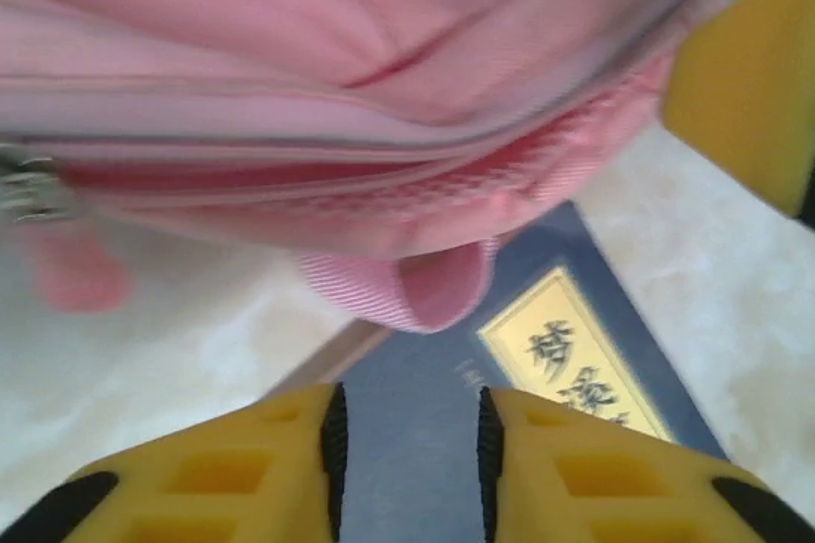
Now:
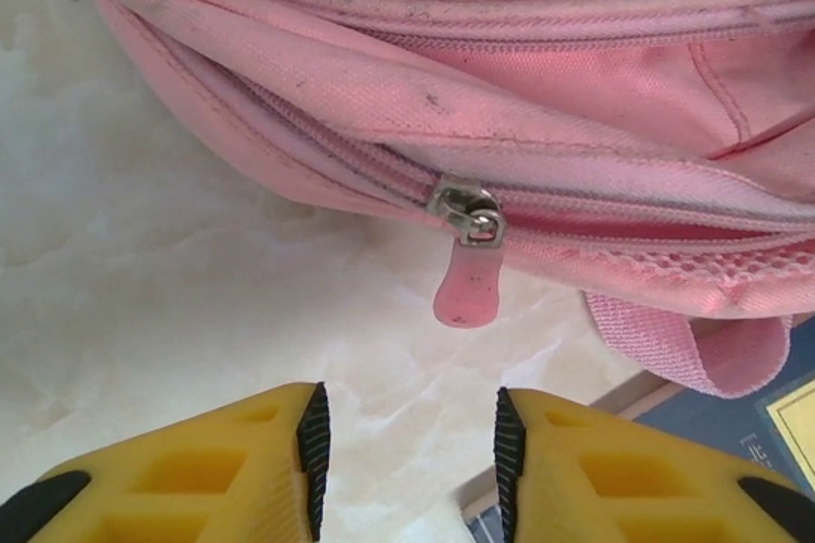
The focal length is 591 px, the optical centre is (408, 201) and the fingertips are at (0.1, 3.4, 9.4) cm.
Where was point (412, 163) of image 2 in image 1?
out of view
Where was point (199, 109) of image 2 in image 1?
out of view
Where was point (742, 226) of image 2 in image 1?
[374, 160]
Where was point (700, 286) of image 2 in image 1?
[367, 226]
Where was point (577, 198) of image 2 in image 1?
[157, 145]
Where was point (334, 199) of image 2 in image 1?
out of view
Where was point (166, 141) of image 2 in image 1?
out of view
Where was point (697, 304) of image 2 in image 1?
[368, 246]
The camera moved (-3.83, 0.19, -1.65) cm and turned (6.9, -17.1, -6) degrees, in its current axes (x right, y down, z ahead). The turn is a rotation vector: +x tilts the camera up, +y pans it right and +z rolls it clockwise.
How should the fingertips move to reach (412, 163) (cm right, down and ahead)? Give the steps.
In image 1: out of view, so can't triangulate
Depth ≈ 11.5 cm
Right of the camera = (x − centre x) × depth ÷ focal length = (412 − 408) × 11.5 ÷ 591 = 0.1 cm
Down from the camera = (y − centre y) × depth ÷ focal length = (163 − 201) × 11.5 ÷ 591 = -0.7 cm
Offset = (right, down, depth) − fingertips = (0.1, -0.7, 11.5) − (0.1, 3.4, 9.4) = (0.0, -4.1, 2.1) cm
Between the fingers? no
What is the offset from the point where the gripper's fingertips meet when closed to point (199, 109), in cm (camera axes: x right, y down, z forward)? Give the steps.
In image 1: out of view, so can't triangulate
Depth ≈ 12.8 cm
Right of the camera = (x − centre x) × depth ÷ focal length = (199 − 408) × 12.8 ÷ 591 = -4.5 cm
Down from the camera = (y − centre y) × depth ÷ focal length = (109 − 201) × 12.8 ÷ 591 = -2.0 cm
Offset = (right, down, depth) − fingertips = (-4.5, -2.0, 12.8) − (0.1, 3.4, 9.4) = (-4.6, -5.4, 3.4) cm
Between the fingers? no
